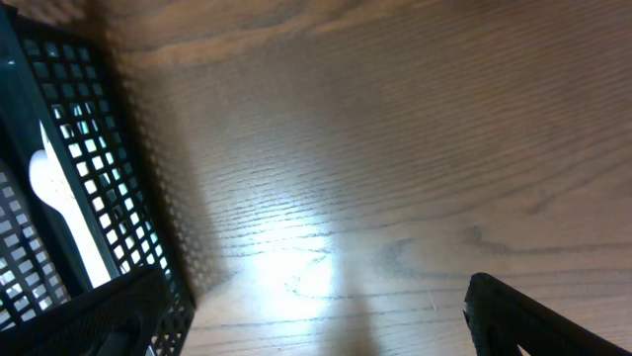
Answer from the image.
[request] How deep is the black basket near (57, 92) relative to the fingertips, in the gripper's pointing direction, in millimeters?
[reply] Around 120 mm.
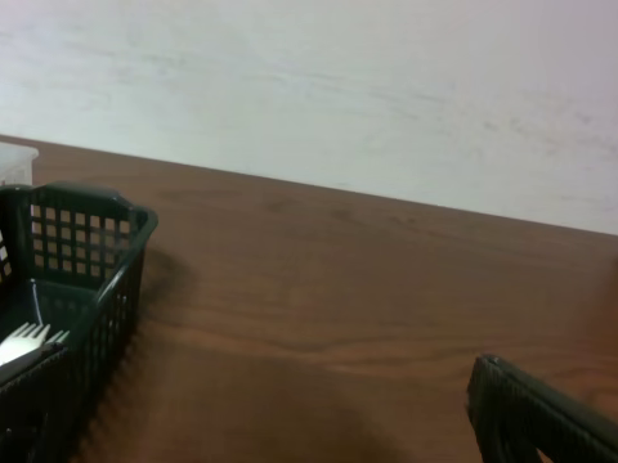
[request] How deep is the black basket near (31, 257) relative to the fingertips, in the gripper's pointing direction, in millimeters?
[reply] Around 226 mm.
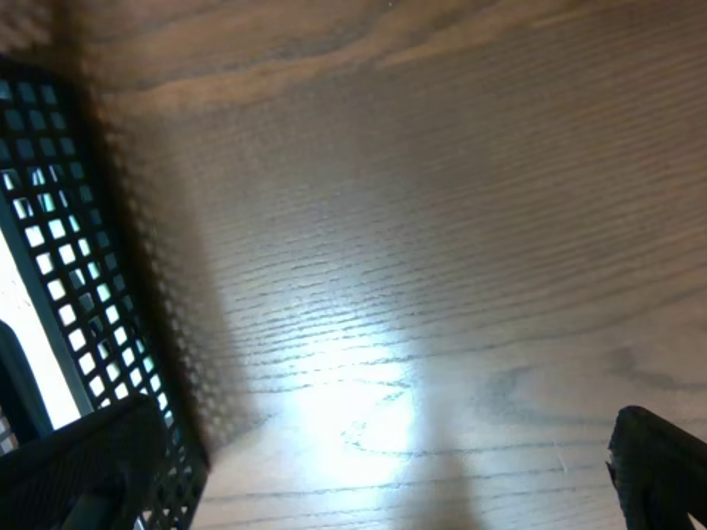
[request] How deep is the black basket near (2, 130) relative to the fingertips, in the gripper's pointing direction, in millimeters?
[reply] Around 123 mm.
